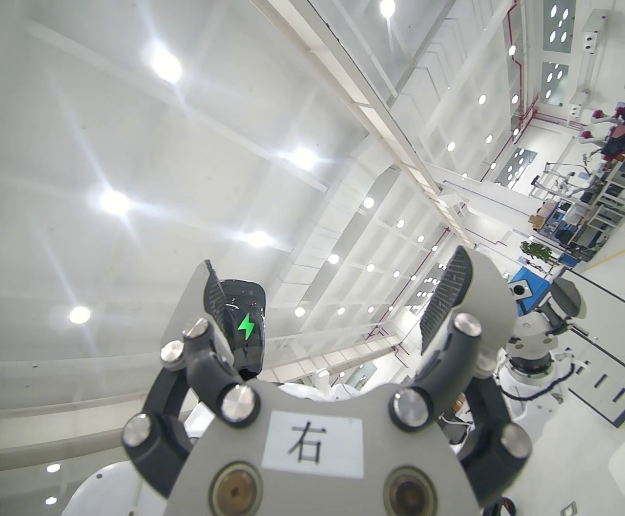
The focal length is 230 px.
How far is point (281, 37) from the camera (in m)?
2.890
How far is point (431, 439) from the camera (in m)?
0.052
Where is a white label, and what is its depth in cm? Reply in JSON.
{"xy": [302, 443], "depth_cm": 5.1}
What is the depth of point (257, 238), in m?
4.054
